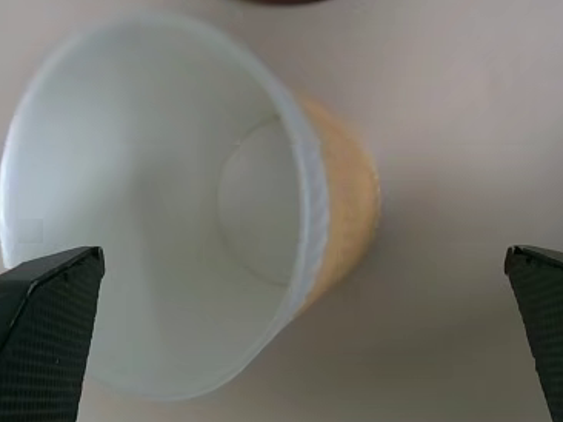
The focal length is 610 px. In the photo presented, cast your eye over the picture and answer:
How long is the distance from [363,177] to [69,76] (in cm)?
8.8

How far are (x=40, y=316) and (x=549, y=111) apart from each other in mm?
142

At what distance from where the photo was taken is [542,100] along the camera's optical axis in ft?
0.545

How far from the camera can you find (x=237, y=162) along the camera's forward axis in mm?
186

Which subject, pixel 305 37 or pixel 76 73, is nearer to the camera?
pixel 76 73

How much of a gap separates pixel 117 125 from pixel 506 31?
0.351ft

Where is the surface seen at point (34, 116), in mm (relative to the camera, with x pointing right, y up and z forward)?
(-53, 20, 127)

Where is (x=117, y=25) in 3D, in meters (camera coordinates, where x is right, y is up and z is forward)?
(-0.033, 0.038, 0.121)

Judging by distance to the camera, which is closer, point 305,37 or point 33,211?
point 33,211

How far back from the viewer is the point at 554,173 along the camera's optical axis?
0.166m

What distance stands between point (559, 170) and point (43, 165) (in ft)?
0.429

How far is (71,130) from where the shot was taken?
0.444 ft

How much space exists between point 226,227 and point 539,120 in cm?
9.3

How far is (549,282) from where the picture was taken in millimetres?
95

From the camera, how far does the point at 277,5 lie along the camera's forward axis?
0.191 metres

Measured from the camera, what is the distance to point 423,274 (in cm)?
17.9

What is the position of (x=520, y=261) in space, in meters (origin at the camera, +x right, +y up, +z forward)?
(0.040, -0.008, 0.104)

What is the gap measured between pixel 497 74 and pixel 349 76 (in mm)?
41

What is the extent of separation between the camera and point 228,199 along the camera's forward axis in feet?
0.618

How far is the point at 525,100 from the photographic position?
168 mm
